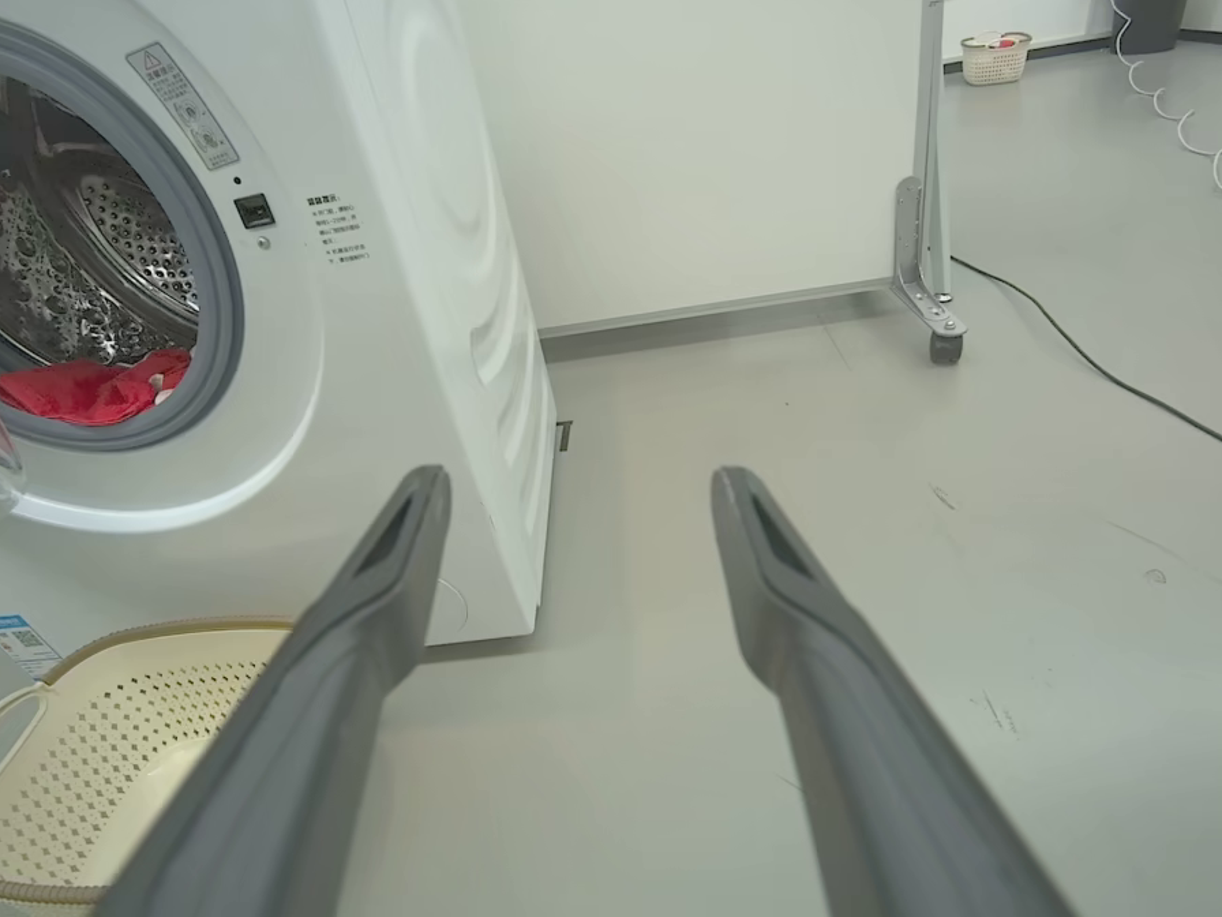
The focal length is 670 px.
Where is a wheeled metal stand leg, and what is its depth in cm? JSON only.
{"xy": [921, 300], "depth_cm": 95.3}
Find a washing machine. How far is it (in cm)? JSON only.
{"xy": [146, 130], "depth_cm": 40.2}
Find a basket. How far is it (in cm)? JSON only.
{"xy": [30, 837], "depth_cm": 49.0}
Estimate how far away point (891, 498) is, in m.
0.72
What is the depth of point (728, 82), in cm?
85.5
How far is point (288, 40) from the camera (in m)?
0.36
